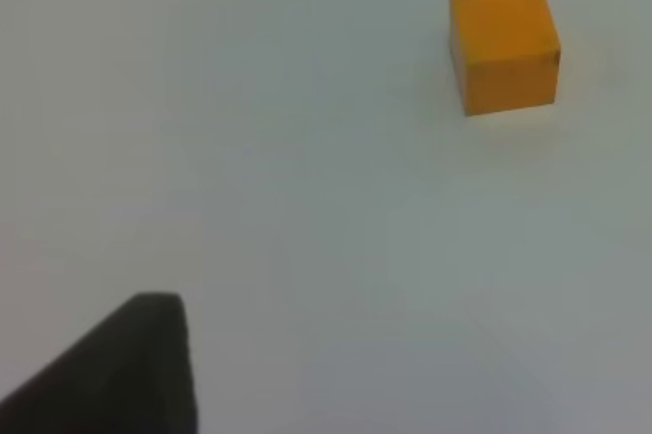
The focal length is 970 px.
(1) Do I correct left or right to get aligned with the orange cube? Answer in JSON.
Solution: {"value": "right"}
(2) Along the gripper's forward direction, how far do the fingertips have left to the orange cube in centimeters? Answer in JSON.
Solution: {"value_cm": 27.5}
